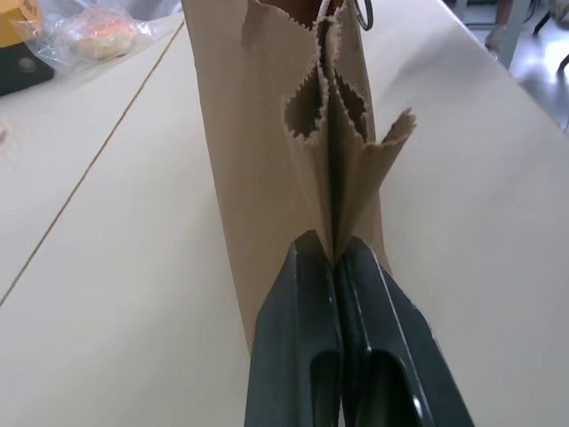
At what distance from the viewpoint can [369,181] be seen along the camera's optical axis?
6.5 centimetres

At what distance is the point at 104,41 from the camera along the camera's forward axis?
0.514m

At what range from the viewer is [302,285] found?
6.6 cm

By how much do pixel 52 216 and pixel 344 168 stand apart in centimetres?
31.4

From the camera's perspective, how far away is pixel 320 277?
0.068 meters

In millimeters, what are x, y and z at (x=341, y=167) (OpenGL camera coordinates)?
(11, 9, -66)

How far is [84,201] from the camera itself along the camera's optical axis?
307 millimetres

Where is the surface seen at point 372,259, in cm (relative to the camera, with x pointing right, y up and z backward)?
(1.8, -0.9, -7.3)

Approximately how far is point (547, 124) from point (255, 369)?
0.325 m

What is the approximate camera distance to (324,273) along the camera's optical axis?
0.069 metres

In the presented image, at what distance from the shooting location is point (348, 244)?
0.075 m

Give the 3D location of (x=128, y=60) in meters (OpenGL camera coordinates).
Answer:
(-0.234, 0.232, -0.522)

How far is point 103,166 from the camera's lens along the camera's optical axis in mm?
339

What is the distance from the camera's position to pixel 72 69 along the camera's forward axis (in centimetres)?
49.0
